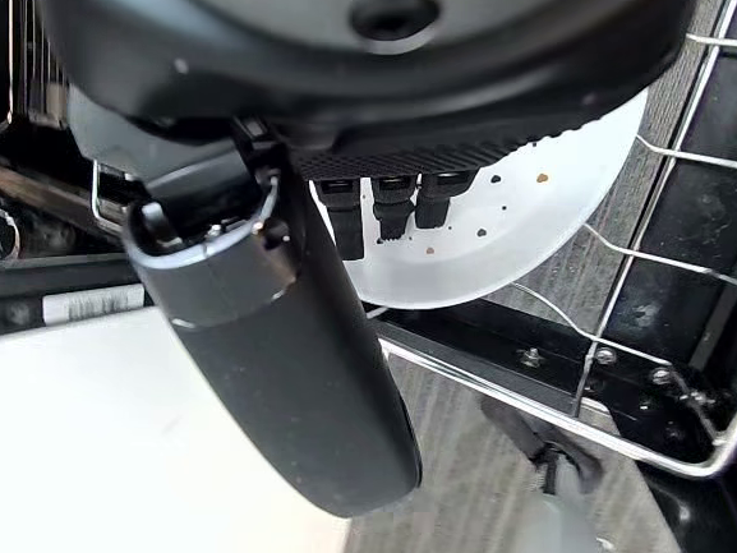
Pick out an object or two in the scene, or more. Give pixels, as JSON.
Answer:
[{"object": "plate", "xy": [544, 203]}]

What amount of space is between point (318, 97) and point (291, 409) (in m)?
0.058

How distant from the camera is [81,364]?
0.257 metres

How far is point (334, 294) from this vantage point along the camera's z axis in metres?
0.071

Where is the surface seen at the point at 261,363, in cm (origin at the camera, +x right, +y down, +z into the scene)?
(-2.0, 1.6, 7.1)

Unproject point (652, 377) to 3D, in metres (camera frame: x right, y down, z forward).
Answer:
(0.121, 0.043, 0.170)

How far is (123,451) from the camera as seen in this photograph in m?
0.301

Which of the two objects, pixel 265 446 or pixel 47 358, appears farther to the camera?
pixel 47 358

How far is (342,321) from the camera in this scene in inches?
2.91

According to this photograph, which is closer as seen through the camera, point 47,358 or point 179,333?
point 179,333

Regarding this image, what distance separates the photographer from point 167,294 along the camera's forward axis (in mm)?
60

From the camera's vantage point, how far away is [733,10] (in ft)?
0.530

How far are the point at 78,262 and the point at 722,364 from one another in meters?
0.349

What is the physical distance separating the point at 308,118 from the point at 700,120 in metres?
0.200

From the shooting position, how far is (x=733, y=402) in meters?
0.147

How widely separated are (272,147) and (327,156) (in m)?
0.014

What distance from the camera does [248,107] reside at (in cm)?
5.4

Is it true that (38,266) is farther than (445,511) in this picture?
No
